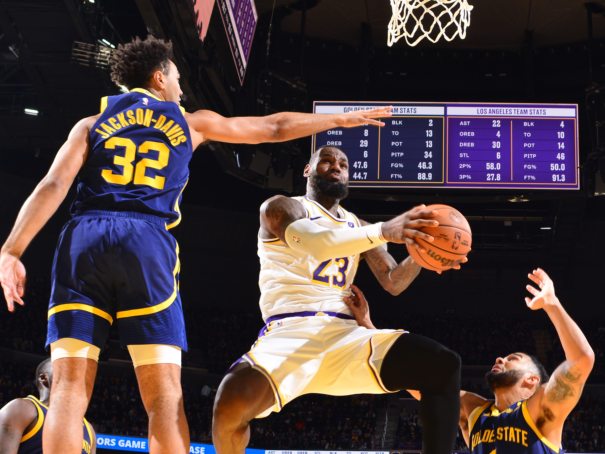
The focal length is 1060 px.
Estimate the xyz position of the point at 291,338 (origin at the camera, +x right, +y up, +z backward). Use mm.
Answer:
(-50, -547, -5203)

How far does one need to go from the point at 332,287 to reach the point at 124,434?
23.4 metres

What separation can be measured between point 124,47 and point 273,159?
12.8 metres

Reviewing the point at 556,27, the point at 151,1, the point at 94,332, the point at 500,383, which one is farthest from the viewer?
the point at 556,27

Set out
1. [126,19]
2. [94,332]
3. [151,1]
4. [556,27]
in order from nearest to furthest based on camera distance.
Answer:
[94,332] → [151,1] → [126,19] → [556,27]

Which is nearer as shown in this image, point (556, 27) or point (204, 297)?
point (556, 27)

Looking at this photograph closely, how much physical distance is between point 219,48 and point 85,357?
40.7ft

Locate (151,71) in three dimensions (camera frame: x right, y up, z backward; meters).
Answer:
(-0.70, 0.73, -5.32)

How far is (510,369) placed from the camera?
566cm

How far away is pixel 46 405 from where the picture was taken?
6265 mm

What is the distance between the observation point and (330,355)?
5132 millimetres

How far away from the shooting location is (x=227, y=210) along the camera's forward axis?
3320 cm

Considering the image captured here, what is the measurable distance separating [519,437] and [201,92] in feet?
38.8

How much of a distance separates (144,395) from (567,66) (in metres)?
19.7

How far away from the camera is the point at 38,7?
17.3 meters

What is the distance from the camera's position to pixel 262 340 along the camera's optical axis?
526 cm

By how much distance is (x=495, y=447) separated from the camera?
17.8ft

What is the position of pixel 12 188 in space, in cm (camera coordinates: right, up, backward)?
(-825, 102, -3239)

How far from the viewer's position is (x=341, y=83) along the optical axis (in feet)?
76.2

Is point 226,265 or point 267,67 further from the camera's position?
point 226,265

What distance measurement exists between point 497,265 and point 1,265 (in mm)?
28917

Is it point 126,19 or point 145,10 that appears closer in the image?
point 145,10

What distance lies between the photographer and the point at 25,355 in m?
31.1
